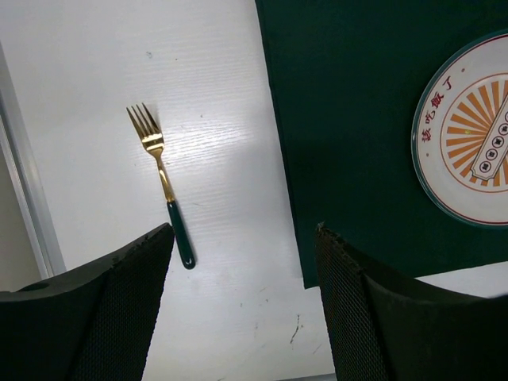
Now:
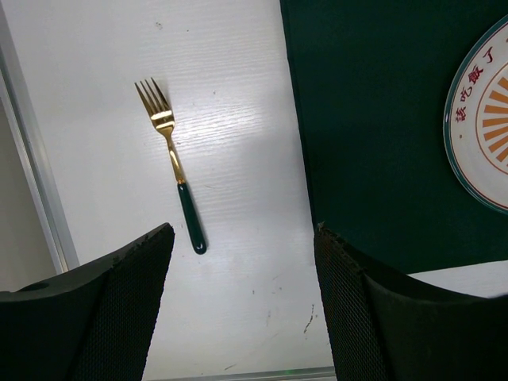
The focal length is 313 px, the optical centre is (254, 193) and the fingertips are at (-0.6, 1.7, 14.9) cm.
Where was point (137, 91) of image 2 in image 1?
[129, 115]
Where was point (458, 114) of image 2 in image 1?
[424, 135]
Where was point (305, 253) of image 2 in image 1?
[289, 266]
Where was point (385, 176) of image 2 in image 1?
[361, 191]
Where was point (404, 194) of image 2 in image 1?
[379, 208]
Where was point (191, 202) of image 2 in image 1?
[181, 219]
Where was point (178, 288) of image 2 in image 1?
[169, 303]
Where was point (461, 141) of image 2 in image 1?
[428, 159]
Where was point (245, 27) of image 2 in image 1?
[230, 56]
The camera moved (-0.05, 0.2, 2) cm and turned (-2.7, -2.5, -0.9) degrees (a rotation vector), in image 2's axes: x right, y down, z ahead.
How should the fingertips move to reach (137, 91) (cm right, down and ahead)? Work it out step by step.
In image 1: (129, 115)
Lens distortion: small
With the camera's turn undone = (129, 115) rotated by (2.7, 2.5, 0.9) degrees = (144, 99)
Parallax in y = 99 - 91 = 8 px, too small to triangulate
Depth ≈ 31.8 cm
Right of the camera = (x - centre x) × depth / focal length = (137 - 254) × 31.8 / 313 = -11.9 cm
Down from the camera = (y - centre y) × depth / focal length = (91 - 193) × 31.8 / 313 = -10.4 cm
Offset = (right, down, depth) - fingertips = (-11.9, -10.4, 31.8) - (-0.6, 1.7, 14.9) = (-11.3, -12.1, 16.9) cm
Between the fingers? no
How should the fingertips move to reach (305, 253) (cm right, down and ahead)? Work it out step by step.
In image 1: (289, 266)
Lens distortion: small
With the camera's turn undone = (289, 266) rotated by (2.7, 2.5, 0.9) degrees = (301, 252)
Parallax in x = 301 - 305 = -4 px, too small to triangulate
Depth ≈ 35.1 cm
Right of the camera = (x - centre x) × depth / focal length = (305 - 254) × 35.1 / 313 = 5.7 cm
Down from the camera = (y - centre y) × depth / focal length = (253 - 193) × 35.1 / 313 = 6.7 cm
Offset = (right, down, depth) - fingertips = (5.7, 6.7, 35.1) - (-0.6, 1.7, 14.9) = (6.3, 5.0, 20.2) cm
Between the fingers? no
